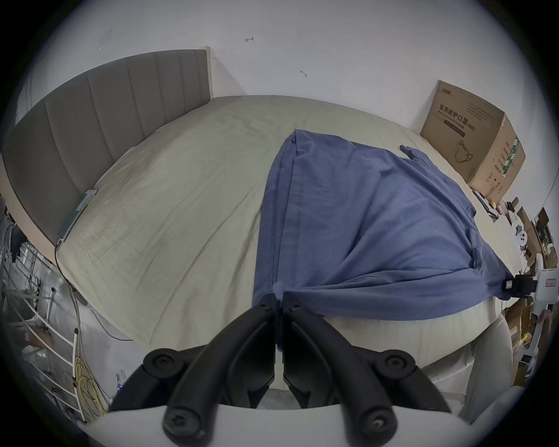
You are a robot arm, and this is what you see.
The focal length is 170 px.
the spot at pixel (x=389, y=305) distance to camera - 126 millimeters
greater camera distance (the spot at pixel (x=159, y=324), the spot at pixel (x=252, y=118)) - The spot at pixel (x=252, y=118)
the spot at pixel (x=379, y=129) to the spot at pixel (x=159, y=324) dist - 894 millimeters
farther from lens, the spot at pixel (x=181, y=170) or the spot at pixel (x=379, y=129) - The spot at pixel (x=379, y=129)
